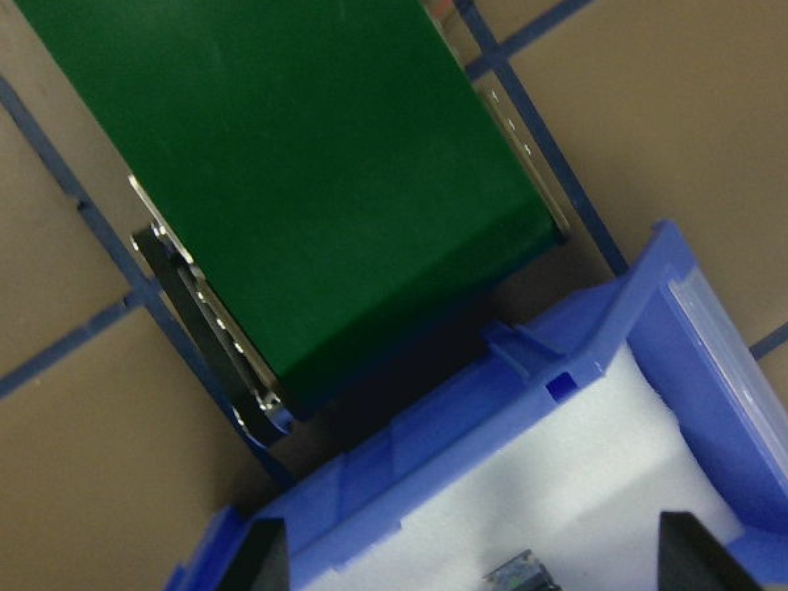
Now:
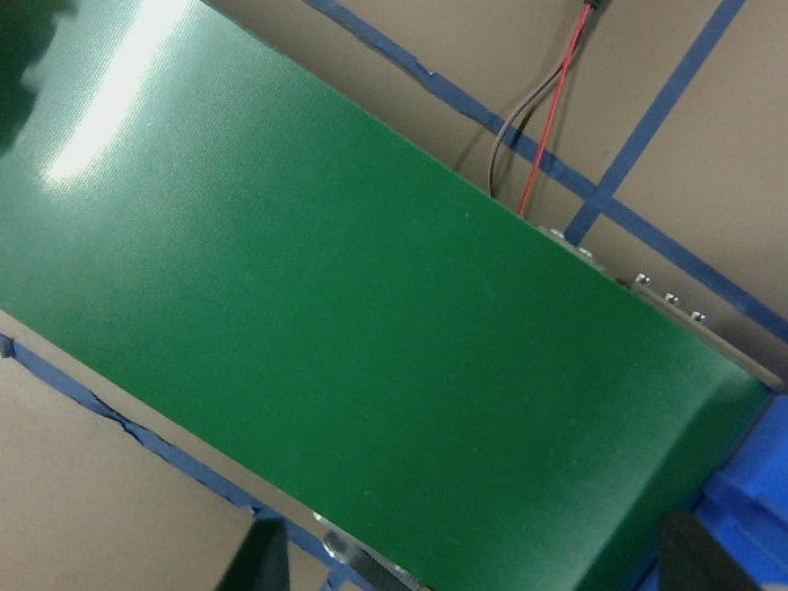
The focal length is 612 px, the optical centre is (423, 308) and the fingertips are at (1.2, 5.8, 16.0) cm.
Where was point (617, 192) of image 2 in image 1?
[513, 58]
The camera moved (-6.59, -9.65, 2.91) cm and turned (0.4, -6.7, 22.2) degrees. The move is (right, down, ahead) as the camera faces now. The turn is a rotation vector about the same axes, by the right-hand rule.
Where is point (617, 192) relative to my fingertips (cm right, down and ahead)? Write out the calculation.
Same point in image 1: (513, 58)
Lens distortion: small
Without the rotation = (513, 58) rotated by (-0.4, 6.7, -22.2) degrees = (483, 30)
Parallax in y = 30 - 192 = -162 px
Pixels from centre = 30 - 308 = -278 px
Depth = (focal length * move down - pixels from centre * move ahead) / parallax = (612 * (-9.65) - (-278) * 2.91) / (-162) = (-5905.8 - (-808.98)) / (-162) = -5096.82 / (-162) = 31.5 cm
Right of the camera = (x - centre x) * depth / focal length = (617 - 423) * 31.5 / 612 = 10.0 cm
Down from the camera = (y - centre y) * depth / focal length = (192 - 308) * 31.5 / 612 = -6.0 cm
Offset = (right, down, depth) - fingertips = (10.0, -6.0, 31.5) - (1.2, 5.8, 16.0) = (8.8, -11.8, 15.5) cm
Between the fingers? no
